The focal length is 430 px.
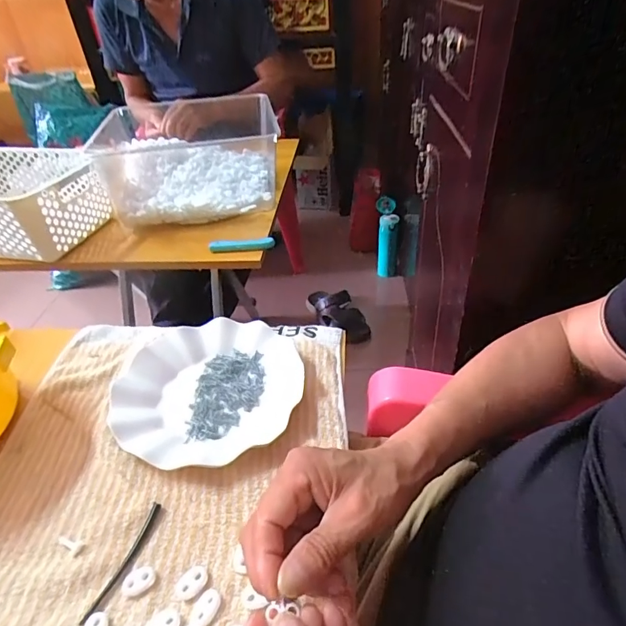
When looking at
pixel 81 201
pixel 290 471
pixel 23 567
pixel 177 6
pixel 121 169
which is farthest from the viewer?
pixel 177 6

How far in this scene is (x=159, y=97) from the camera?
51.48 inches

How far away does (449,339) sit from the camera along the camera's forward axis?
553 mm

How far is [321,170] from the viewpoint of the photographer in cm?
185.9

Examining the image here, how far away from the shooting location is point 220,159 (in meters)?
0.881

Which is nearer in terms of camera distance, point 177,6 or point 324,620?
point 324,620

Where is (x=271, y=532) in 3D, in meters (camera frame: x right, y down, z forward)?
(-0.024, 0.130, 0.256)

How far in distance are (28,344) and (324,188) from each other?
1505 mm

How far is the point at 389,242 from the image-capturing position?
144.4 cm

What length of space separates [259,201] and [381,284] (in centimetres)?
83.8

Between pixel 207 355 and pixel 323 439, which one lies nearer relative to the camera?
pixel 323 439

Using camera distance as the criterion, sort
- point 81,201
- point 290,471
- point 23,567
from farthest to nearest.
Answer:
point 81,201
point 23,567
point 290,471

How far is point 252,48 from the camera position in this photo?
120.8 cm

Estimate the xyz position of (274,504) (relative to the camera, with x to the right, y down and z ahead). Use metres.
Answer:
(-0.023, 0.117, 0.263)

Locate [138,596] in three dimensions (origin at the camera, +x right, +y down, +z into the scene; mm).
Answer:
(-122, 198, 304)

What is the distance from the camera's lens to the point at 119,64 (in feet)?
4.019

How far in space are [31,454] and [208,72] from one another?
1186mm

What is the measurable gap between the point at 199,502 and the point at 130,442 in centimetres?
8.2

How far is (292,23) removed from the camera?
1.482 m

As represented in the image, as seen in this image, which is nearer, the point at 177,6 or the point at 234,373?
the point at 234,373

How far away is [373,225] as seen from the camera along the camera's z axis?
1.577 m

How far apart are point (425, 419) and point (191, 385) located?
0.240 metres

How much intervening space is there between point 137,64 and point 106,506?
1254mm
